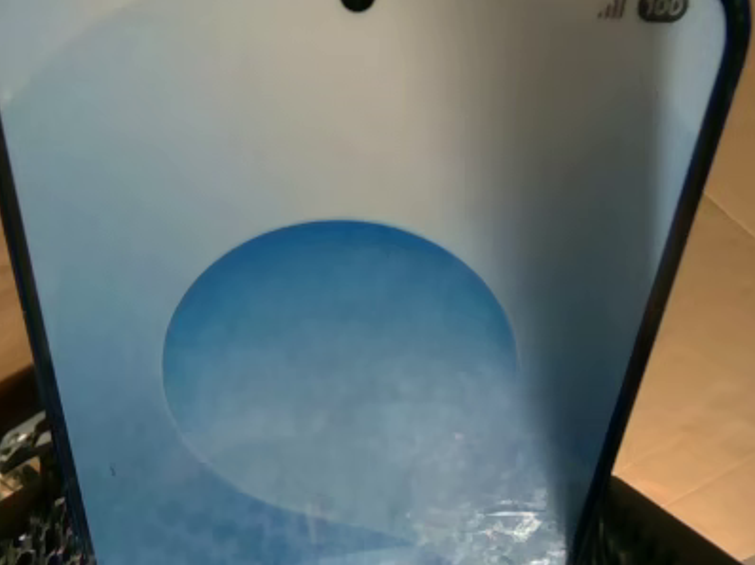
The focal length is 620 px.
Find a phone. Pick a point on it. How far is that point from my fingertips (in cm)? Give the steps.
Where the fingertips would meet: at (331, 506), depth ≈ 9.5 cm
Phone: at (353, 152), depth ≈ 6.7 cm
Ahead = object depth - fingertip depth = 6.7 - 9.5 = -2.8 cm
Right of the fingertips ≈ 0.3 cm
Down from the fingertips ≈ -4.8 cm
Distance = √(ahead² + right² + down²) = √((-2.8)² + 0.3² + (-4.8)²) = 5.6 cm
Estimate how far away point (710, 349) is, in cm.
80.9
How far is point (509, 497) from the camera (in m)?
0.086
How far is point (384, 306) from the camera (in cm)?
7.5
